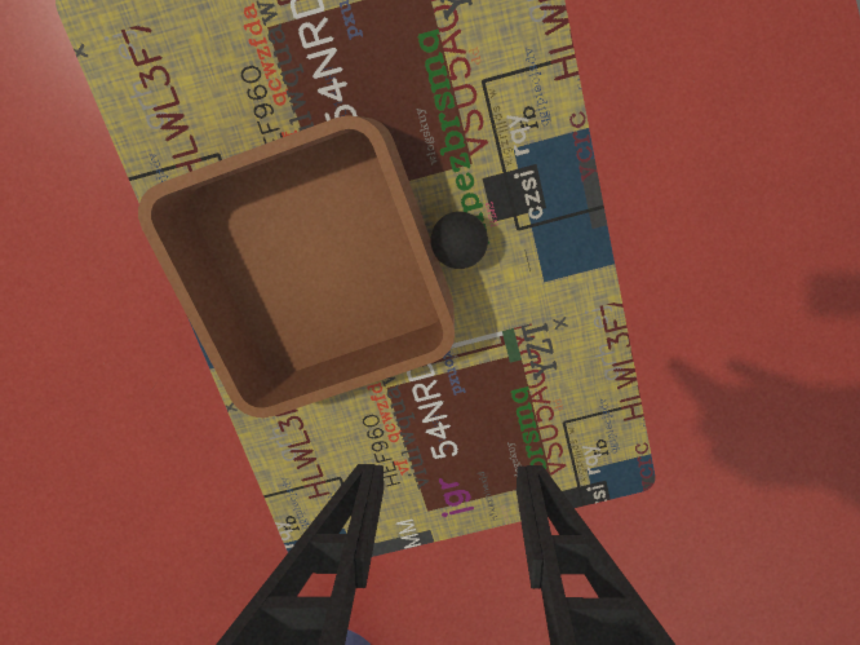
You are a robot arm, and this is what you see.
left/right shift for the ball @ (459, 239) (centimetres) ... right: 0.3
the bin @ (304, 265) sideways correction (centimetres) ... left: 10.9
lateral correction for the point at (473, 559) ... right
